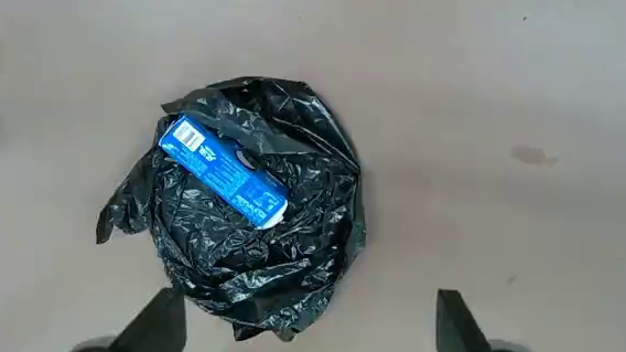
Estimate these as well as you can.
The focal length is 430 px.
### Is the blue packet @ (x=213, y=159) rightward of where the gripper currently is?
No.

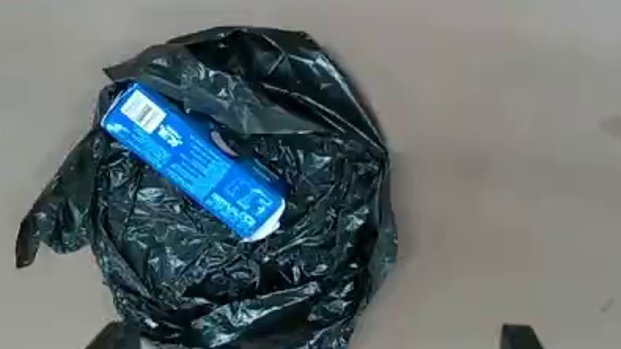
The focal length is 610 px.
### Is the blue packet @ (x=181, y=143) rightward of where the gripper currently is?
No.

